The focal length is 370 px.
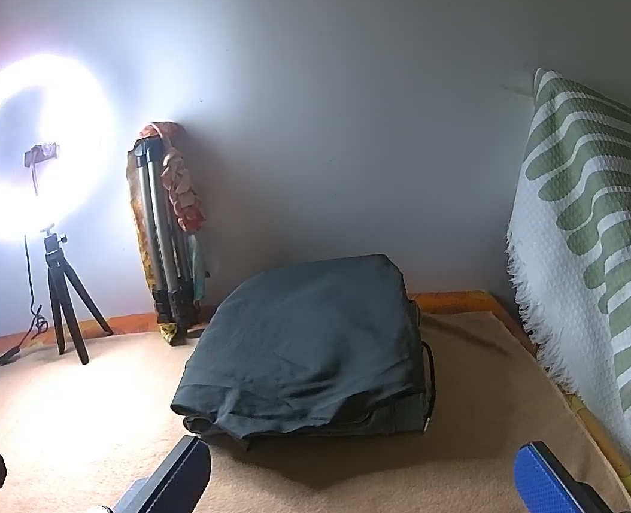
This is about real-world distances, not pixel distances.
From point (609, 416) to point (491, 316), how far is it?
0.896 feet

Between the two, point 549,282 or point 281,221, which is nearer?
point 549,282

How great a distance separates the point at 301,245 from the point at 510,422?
0.433 metres

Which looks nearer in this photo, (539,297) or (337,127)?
(539,297)

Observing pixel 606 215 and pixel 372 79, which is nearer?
pixel 606 215

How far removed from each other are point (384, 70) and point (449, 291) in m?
0.419

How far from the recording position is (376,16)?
1.660 ft

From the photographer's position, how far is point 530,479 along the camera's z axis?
8.3 centimetres

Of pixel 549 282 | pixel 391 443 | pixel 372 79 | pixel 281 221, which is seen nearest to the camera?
pixel 391 443

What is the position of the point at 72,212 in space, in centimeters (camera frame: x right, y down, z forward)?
(-45.5, -10.5, 59.4)

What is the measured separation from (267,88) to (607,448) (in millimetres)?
687

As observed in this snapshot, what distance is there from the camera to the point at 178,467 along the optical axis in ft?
0.289

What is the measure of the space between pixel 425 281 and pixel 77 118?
0.705 meters

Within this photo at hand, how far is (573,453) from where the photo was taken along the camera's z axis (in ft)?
0.949

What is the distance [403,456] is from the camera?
1.089 feet

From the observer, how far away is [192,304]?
23.34 inches

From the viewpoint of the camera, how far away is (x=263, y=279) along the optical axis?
57.2 centimetres

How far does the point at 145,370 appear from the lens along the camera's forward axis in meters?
0.495

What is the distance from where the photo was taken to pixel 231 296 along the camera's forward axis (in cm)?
54.5

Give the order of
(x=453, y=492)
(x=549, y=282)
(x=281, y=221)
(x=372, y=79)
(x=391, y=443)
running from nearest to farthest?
1. (x=453, y=492)
2. (x=391, y=443)
3. (x=549, y=282)
4. (x=372, y=79)
5. (x=281, y=221)

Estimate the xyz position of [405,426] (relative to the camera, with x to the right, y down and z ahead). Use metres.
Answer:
(0.095, 0.181, 0.363)

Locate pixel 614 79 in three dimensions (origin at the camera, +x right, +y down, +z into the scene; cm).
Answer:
(55.2, -39.0, 49.7)

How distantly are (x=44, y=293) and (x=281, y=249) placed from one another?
1.647 feet
